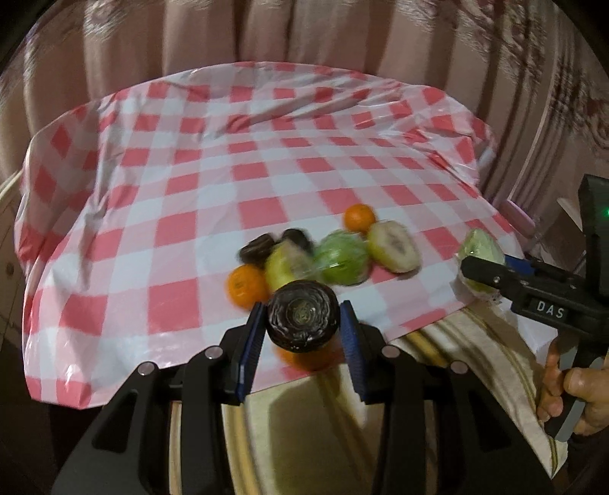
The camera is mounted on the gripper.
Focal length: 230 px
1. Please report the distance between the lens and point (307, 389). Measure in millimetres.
around 144 mm
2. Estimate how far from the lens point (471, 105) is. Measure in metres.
around 0.567 m
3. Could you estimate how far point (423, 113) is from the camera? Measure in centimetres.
around 45.2 cm
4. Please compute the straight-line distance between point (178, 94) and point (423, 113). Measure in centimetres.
around 60.6 cm
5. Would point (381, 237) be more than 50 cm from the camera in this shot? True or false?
false
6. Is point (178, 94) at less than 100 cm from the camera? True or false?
true
